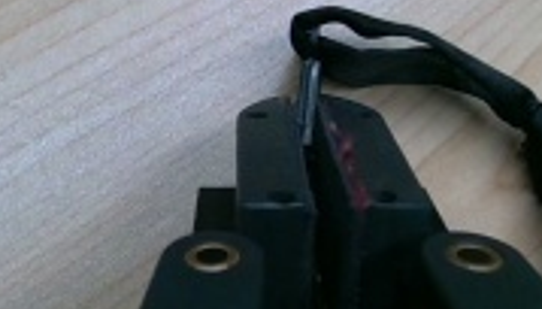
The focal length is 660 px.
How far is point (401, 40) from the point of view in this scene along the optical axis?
0.365 ft

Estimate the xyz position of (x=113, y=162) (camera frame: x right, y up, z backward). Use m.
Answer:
(-0.027, -0.001, -0.113)

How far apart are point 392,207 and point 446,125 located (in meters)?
0.041

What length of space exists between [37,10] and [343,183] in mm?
73

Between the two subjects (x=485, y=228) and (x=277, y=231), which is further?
(x=485, y=228)

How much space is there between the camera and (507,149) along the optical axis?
119 millimetres

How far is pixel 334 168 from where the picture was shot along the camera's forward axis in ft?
0.278

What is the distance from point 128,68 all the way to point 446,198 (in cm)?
6.2

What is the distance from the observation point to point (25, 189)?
10.9 centimetres

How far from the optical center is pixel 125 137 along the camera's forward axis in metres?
0.115

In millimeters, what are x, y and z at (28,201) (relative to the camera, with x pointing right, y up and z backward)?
(-41, -8, -109)

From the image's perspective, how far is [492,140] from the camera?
11.8cm

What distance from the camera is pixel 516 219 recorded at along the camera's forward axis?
0.108 metres

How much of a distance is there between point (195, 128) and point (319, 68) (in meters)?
0.028

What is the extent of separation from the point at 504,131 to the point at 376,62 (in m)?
0.032

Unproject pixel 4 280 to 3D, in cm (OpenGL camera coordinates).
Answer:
(-4.3, -2.0, -10.4)

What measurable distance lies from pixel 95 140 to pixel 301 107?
0.127 feet

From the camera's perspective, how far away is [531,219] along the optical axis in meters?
0.108

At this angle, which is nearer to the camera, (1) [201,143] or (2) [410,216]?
(2) [410,216]

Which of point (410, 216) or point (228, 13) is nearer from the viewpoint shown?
point (410, 216)

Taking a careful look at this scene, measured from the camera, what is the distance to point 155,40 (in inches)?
4.79
